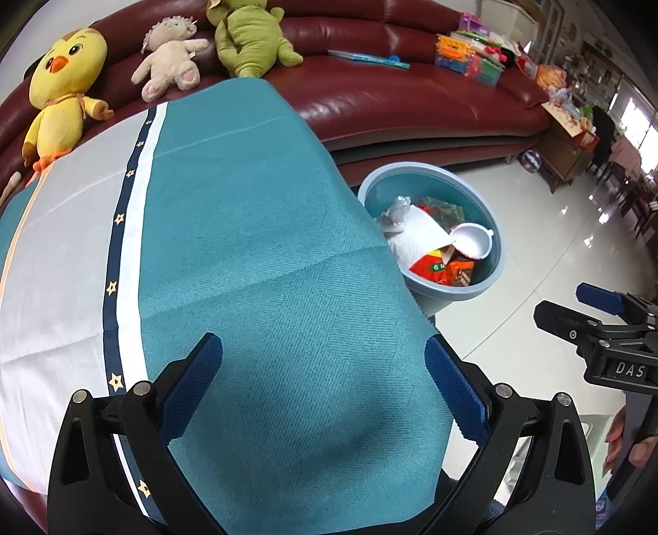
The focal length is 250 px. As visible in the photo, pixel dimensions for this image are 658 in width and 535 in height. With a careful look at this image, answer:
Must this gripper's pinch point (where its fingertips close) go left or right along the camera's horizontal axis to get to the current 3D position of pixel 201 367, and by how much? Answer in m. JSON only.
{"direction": "left", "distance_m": 0.049}

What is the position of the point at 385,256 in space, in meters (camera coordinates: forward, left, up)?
(0.210, -0.055, 0.010)

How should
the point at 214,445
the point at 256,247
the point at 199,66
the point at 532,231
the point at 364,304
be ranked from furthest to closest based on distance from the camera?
the point at 532,231 > the point at 199,66 > the point at 256,247 > the point at 364,304 > the point at 214,445

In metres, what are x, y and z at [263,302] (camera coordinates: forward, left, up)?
(0.179, 0.042, -0.025)

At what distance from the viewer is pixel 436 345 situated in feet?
0.322

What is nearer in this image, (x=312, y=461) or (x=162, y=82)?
(x=312, y=461)

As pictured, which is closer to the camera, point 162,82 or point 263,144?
point 263,144

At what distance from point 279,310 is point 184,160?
23.4 cm

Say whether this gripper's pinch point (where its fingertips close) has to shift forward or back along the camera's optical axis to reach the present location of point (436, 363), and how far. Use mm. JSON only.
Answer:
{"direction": "back", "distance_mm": 34}

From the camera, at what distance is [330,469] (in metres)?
0.125

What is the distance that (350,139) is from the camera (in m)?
0.571

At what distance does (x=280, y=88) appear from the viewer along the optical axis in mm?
534

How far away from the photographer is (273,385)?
151 mm

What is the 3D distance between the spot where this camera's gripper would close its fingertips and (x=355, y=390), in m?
0.056

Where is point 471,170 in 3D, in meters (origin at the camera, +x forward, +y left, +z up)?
(1.097, -0.792, 0.513)

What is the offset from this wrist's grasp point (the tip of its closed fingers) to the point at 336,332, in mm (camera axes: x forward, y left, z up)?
(41, -11, -10)

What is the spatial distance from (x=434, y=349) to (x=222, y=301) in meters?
0.147

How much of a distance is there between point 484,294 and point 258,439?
2.832 feet

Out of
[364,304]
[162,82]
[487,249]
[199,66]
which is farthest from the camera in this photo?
[199,66]

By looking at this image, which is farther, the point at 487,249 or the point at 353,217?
the point at 487,249

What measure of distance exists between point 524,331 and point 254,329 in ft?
3.138

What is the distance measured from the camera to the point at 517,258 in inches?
32.97

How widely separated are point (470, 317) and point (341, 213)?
0.701 metres

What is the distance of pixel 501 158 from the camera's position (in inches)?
48.52

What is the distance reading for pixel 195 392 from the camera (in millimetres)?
81

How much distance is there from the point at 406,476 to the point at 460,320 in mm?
691

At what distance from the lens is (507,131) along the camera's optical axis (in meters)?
0.798
